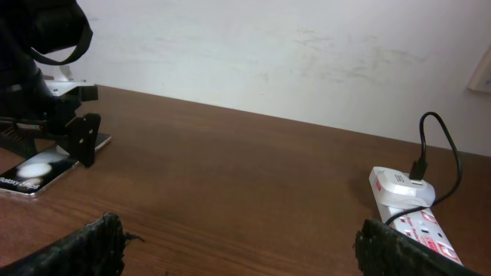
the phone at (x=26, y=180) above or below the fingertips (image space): above
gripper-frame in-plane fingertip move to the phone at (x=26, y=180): left: 298mm / down: 123mm
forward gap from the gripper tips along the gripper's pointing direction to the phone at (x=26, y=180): 208mm
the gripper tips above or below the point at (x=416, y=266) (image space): above
